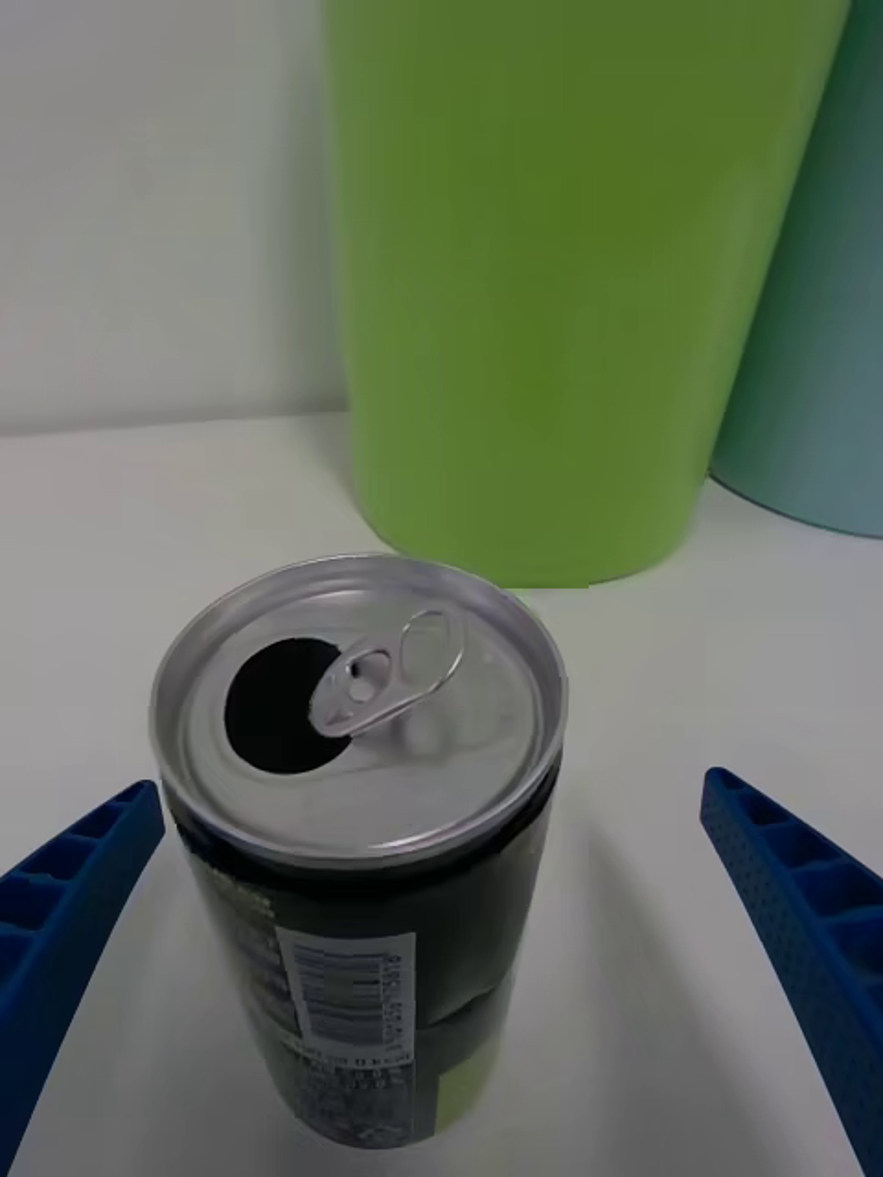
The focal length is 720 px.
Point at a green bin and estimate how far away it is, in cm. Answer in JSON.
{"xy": [550, 276], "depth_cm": 20.6}
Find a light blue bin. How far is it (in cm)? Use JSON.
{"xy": [817, 370], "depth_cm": 28.4}
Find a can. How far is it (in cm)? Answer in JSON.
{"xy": [359, 837], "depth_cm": 7.8}
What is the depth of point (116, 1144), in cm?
13.7
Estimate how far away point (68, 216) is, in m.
0.317
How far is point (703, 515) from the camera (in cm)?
32.5
